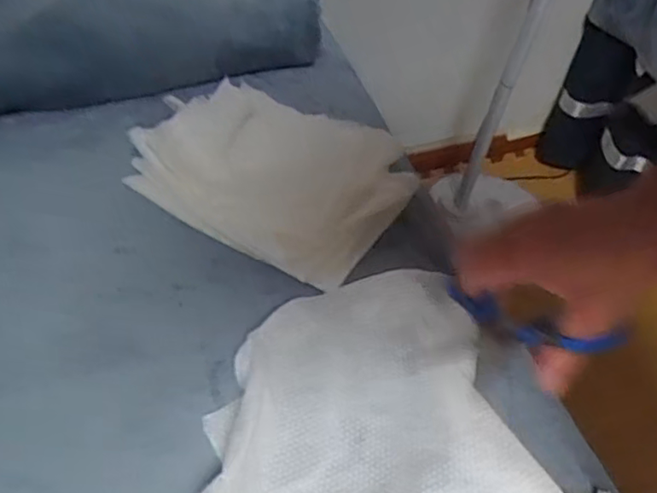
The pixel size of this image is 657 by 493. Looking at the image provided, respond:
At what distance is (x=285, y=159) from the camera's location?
61.4 cm

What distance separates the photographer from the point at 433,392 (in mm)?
490

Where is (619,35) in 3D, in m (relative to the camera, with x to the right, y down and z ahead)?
(0.643, -0.466, 1.365)

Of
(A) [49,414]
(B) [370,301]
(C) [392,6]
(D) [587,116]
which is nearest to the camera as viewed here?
(A) [49,414]

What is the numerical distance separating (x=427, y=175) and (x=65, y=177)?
101.9 centimetres

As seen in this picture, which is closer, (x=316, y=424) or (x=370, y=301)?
(x=316, y=424)

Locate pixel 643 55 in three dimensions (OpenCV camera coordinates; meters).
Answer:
(0.660, -0.401, 1.294)

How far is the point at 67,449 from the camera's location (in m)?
0.459

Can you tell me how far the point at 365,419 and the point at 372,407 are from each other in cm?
1.1

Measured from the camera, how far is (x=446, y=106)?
4.518ft

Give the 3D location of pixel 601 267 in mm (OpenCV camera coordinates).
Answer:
(171, 13, 387)

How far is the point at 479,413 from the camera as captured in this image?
467 millimetres

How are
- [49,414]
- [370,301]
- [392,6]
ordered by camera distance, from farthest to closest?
[392,6], [370,301], [49,414]

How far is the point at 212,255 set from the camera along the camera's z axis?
581 millimetres

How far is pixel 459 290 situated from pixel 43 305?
0.352 m

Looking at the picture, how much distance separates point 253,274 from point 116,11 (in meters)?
0.321

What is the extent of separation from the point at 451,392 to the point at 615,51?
3.975ft

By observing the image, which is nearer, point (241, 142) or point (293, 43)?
point (241, 142)

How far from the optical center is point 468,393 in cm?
48.3

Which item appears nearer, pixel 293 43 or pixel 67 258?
pixel 67 258

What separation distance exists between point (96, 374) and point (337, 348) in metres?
0.195

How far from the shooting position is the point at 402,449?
1.520 feet

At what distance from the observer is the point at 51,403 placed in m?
0.477
